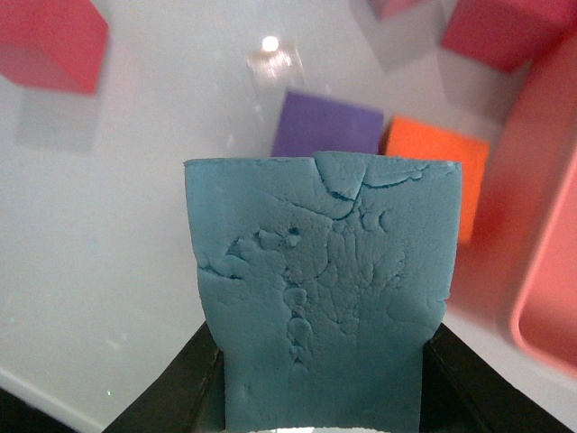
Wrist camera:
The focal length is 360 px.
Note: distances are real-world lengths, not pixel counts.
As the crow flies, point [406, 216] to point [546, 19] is 0.20 metres.
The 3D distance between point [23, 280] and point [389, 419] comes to 0.27 metres.
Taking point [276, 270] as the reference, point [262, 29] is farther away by 0.19 metres.
